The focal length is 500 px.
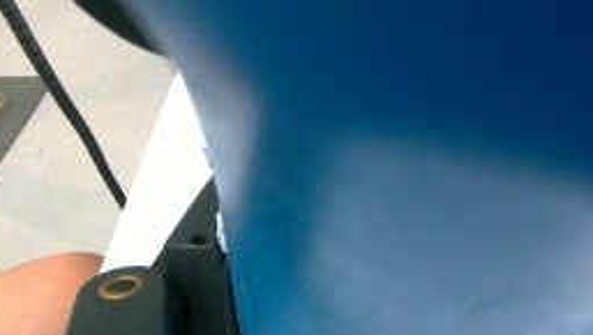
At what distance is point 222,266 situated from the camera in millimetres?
80

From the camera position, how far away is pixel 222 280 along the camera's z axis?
0.260 ft

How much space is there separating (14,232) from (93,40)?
0.447 metres

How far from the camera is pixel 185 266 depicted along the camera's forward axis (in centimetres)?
8.0

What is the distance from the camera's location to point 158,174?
14.02 inches

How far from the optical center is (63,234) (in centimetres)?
64.5

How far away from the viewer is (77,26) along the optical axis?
1.003 metres

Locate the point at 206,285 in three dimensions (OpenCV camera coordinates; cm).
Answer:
(-1.4, 1.8, 7.9)

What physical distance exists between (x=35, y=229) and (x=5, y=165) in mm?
144

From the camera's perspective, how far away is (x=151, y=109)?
0.802 meters

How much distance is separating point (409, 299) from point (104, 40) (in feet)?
3.319

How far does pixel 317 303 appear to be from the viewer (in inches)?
2.37

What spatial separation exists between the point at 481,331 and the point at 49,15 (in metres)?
1.156

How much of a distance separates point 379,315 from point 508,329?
0.015m

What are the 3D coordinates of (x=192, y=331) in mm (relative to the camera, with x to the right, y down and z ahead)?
(-16, 26, 81)

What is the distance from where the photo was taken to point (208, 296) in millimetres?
79

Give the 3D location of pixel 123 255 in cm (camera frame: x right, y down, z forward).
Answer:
(-10.1, 5.2, 30.6)
